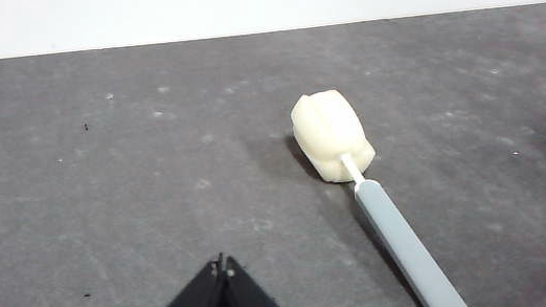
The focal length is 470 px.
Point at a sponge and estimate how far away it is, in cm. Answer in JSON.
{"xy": [330, 133], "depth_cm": 37.8}
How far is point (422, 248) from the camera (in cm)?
29.1
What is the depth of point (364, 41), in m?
0.709
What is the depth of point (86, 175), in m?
0.415
